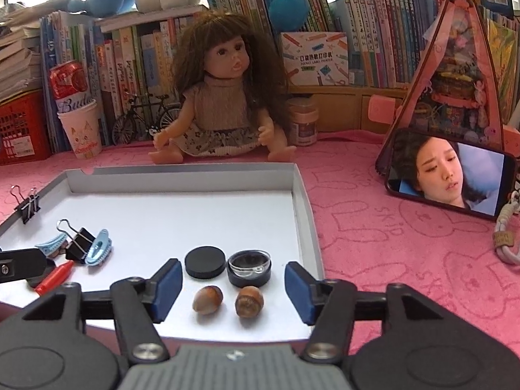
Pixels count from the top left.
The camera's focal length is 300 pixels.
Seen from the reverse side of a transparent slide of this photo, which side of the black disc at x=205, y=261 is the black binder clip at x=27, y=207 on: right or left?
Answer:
right
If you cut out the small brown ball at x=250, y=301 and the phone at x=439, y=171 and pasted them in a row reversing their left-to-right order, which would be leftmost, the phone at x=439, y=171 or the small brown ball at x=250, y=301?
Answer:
the phone
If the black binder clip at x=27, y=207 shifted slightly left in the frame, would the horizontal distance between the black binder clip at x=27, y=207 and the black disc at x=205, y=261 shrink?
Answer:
no
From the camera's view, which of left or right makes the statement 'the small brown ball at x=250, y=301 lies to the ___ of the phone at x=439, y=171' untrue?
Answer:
right
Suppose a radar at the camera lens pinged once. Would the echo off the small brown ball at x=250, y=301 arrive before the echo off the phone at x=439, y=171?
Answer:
yes
